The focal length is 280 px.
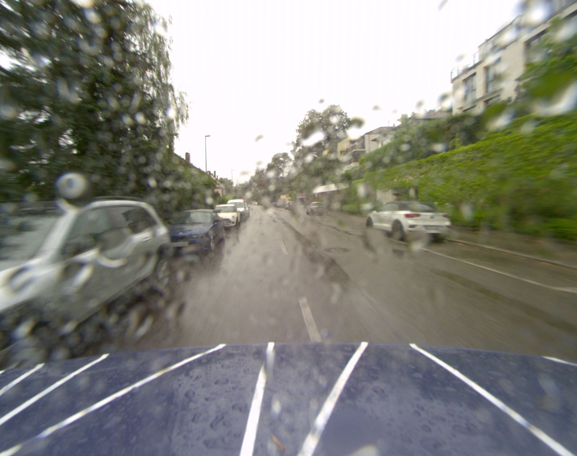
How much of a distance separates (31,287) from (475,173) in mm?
17325

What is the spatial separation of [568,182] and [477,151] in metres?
4.72

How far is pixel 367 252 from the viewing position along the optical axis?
352 inches

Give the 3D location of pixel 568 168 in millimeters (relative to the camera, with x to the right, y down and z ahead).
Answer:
(9889, -2168, 10292)

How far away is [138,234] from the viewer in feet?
13.9

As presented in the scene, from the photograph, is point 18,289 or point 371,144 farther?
point 371,144

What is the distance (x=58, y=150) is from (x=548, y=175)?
17941mm

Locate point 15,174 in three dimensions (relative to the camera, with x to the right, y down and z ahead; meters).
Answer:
(-7.03, -1.36, 6.55)

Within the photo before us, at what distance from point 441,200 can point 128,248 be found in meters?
17.9

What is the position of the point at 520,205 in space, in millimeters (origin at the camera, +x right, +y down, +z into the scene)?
(7622, -796, 9592)

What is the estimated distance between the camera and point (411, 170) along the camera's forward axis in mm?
20711

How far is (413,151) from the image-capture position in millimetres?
20640

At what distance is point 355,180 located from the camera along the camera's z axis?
33.7 m

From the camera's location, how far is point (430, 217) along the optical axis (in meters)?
10.0

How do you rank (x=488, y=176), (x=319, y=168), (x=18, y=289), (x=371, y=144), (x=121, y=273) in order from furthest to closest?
(x=319, y=168), (x=371, y=144), (x=488, y=176), (x=121, y=273), (x=18, y=289)

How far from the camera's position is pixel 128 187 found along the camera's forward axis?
11538 mm

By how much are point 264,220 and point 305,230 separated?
26.6ft

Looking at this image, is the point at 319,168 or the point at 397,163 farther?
the point at 319,168

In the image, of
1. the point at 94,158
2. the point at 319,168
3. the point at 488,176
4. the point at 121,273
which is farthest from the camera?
the point at 319,168

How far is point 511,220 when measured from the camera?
402 inches

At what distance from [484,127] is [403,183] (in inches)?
261

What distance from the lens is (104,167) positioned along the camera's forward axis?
9.97m

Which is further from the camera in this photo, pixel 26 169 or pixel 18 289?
pixel 26 169
